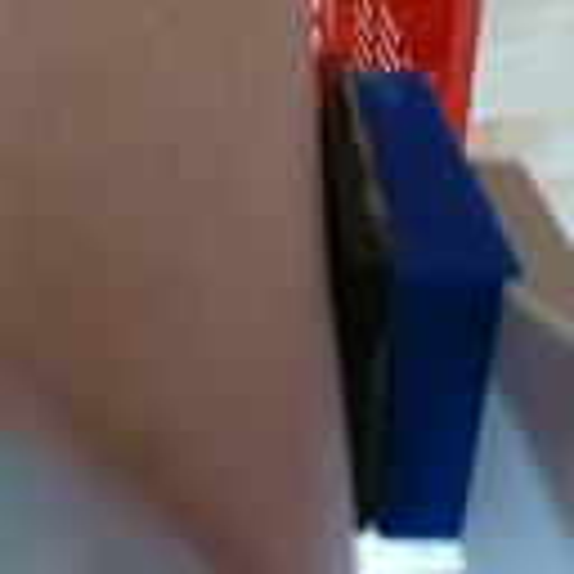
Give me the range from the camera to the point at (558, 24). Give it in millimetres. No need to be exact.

321mm.

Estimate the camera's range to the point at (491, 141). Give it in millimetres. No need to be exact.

356mm.

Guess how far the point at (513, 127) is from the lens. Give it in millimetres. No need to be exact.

351mm.

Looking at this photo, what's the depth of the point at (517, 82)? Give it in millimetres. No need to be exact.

337mm.

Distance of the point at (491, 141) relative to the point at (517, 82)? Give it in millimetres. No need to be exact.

31mm.

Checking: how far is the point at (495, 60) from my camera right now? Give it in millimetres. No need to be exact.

330mm.

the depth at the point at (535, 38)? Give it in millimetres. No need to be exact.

324mm.

